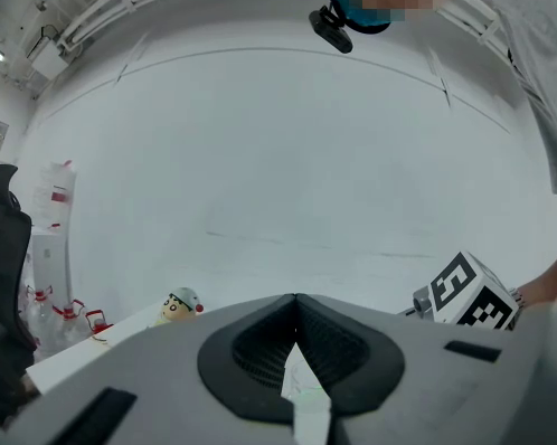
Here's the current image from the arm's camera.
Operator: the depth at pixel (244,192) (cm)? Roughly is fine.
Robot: In this image, the depth of pixel (244,192) is roughly 70 centimetres.
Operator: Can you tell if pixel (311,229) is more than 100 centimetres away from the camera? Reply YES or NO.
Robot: NO.
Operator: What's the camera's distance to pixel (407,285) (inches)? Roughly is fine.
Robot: Relative to the camera, pixel (407,285) sits at a depth of 24 inches.
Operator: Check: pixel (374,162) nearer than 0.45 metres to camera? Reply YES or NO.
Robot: NO.
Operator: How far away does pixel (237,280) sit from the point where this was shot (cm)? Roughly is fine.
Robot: Pixel (237,280) lies at roughly 68 centimetres from the camera.
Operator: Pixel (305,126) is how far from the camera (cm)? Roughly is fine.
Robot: The camera sees pixel (305,126) at a depth of 69 centimetres.
